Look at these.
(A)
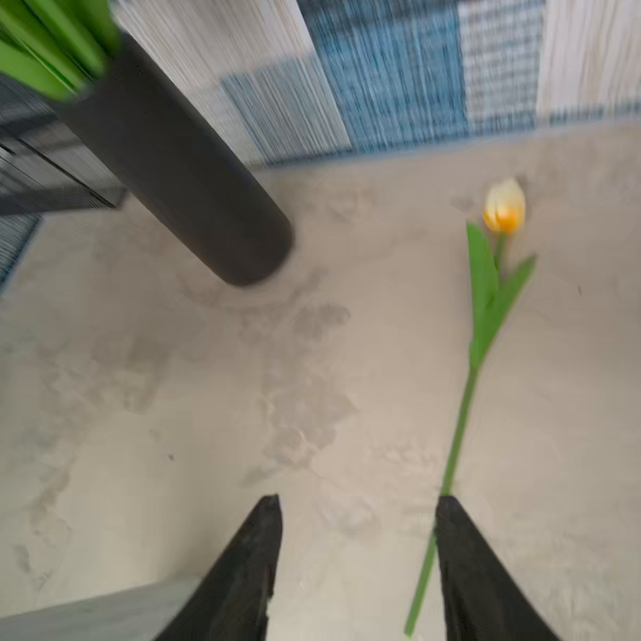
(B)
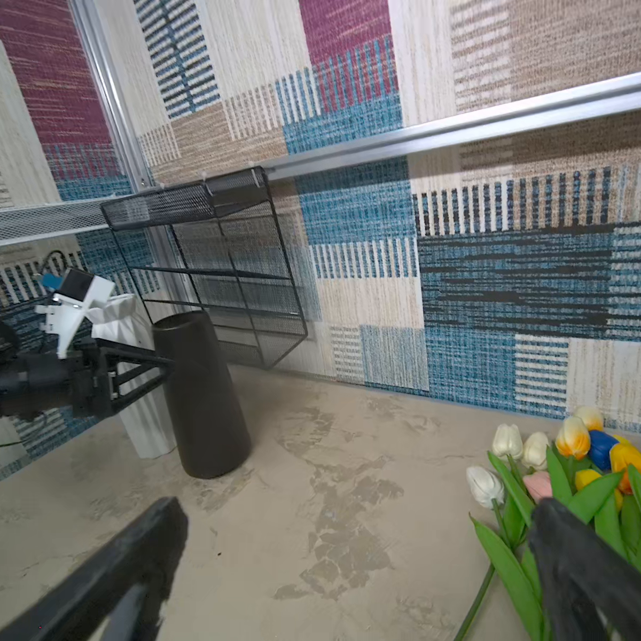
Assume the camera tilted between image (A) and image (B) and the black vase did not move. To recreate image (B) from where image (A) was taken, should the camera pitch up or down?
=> Up.
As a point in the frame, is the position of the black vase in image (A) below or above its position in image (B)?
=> Above.
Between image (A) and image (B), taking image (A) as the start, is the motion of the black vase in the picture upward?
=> No.
